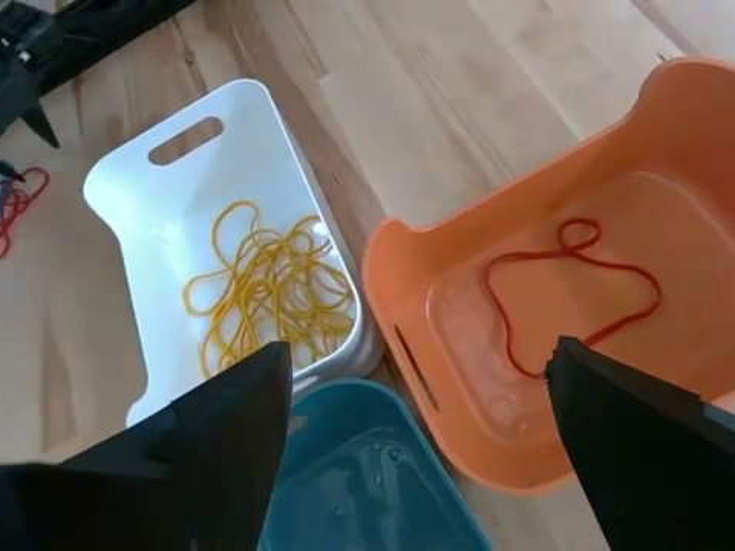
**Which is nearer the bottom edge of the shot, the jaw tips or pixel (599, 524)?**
Pixel (599, 524).

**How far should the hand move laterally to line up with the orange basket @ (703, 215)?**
17.5 cm to the right.

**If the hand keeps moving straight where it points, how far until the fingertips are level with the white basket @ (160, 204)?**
Approx. 26.6 cm.

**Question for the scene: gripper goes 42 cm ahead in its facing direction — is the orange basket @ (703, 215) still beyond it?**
Nope.

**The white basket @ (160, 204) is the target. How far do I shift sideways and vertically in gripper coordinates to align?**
17.4 cm to the left; 2.4 cm down.

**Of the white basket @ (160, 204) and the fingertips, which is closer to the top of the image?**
The white basket @ (160, 204).

